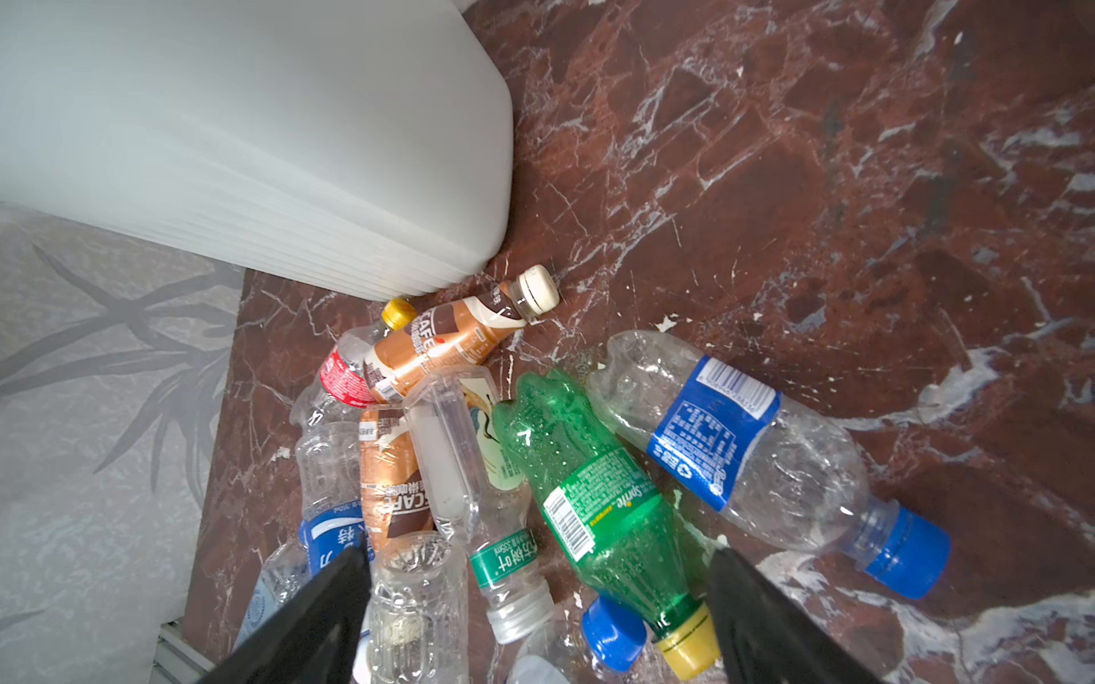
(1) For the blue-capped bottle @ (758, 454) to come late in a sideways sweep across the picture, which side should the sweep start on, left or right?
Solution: left
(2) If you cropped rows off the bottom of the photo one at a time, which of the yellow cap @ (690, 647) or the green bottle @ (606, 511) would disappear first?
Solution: the yellow cap
